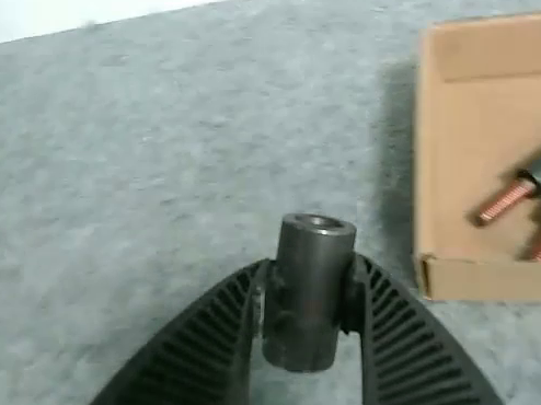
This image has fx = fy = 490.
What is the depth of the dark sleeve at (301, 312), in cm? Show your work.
True span ≈ 3.9 cm
Edge pixels: (290, 370), (321, 215)
Span in pixels = sqrt((321 - 290)^2 + (370 - 215)^2) = 158 px
Depth = focal length * true span / span in pixels = 490 * 3.9 / 158 = 12.1 cm
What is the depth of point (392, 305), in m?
0.11
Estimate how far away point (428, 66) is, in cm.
26.7
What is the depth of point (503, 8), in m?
0.35
